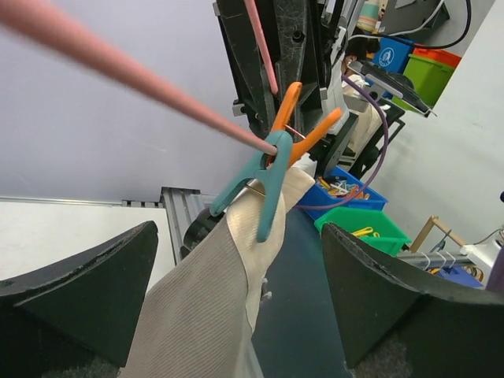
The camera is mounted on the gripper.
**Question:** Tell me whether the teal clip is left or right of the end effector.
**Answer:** Right.

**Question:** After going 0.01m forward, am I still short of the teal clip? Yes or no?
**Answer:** Yes.

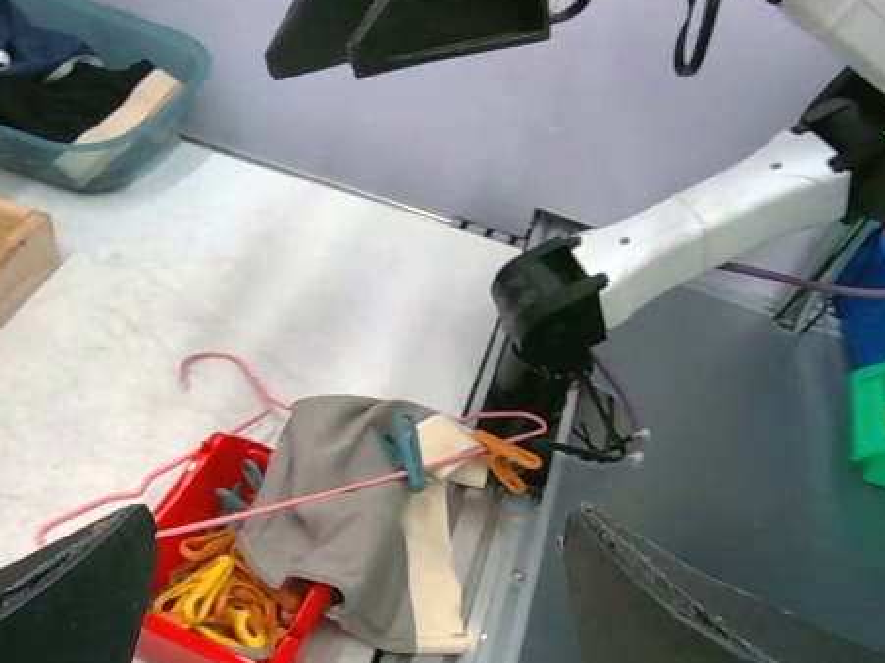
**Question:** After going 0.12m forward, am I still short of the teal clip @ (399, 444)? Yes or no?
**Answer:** Yes.

